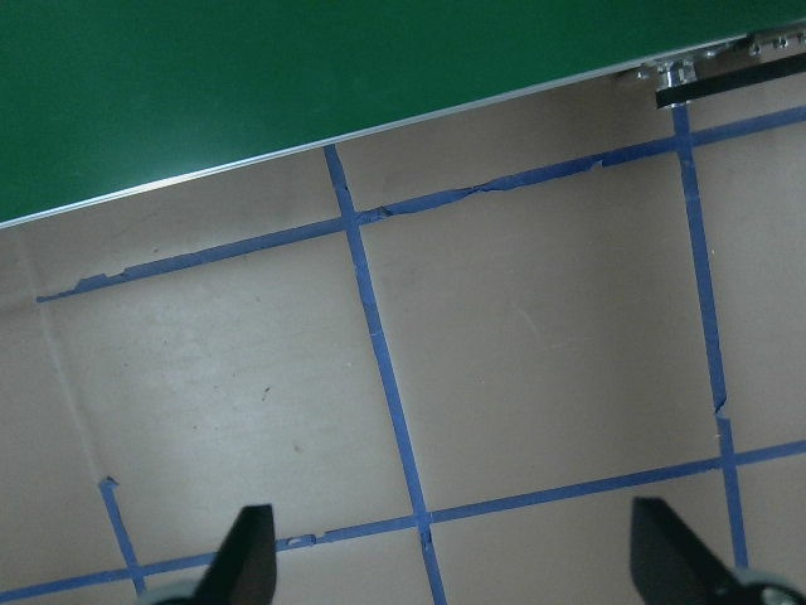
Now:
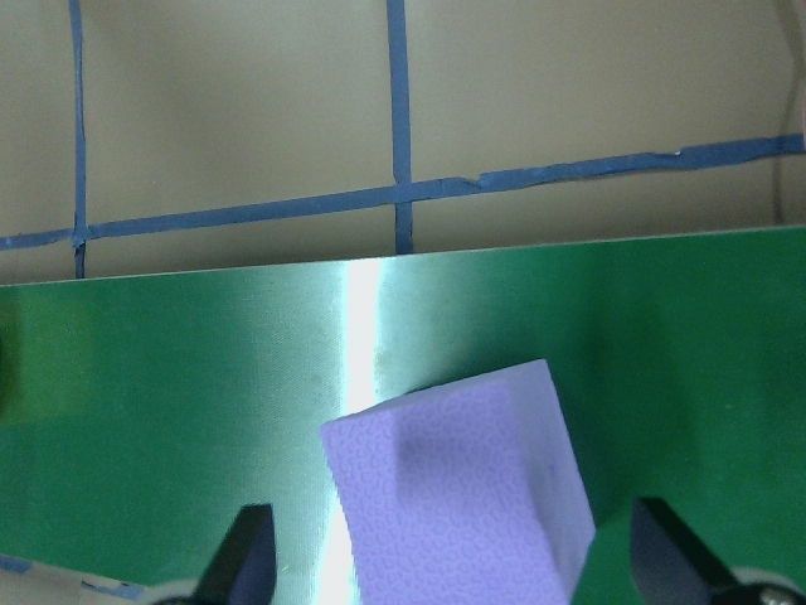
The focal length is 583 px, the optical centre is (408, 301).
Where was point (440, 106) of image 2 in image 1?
out of view
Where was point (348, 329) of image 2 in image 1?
out of view
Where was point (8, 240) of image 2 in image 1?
out of view
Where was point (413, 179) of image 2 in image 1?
out of view
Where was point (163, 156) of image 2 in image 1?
out of view
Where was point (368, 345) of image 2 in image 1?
out of view
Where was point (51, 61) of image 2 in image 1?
out of view
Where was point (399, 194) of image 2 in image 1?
out of view
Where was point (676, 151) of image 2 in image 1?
out of view
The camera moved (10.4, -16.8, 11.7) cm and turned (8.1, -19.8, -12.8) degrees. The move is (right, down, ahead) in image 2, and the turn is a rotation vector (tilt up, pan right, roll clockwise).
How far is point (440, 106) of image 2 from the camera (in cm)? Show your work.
In image 1: out of view, so can't triangulate
Estimated depth ~ 29.2 cm
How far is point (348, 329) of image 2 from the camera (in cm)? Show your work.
In image 1: out of view, so can't triangulate
Estimated depth ~ 23.1 cm
